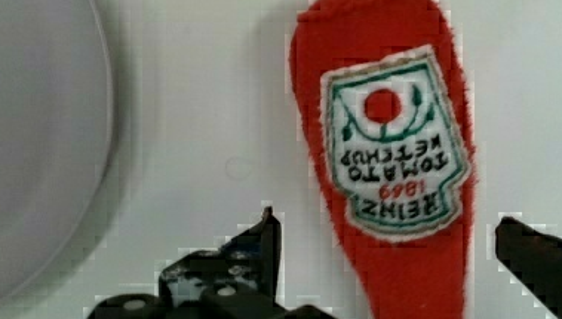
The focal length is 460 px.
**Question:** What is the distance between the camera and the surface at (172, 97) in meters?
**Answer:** 0.198 metres

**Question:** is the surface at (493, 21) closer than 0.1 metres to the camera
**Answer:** no

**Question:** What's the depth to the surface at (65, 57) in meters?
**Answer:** 0.193 metres

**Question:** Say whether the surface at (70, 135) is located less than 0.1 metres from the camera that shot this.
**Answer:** no

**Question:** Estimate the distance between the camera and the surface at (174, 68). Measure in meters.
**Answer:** 0.197 metres

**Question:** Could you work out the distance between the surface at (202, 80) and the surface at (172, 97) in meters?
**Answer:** 0.015 metres

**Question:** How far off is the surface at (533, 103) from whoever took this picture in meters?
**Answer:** 0.183 metres

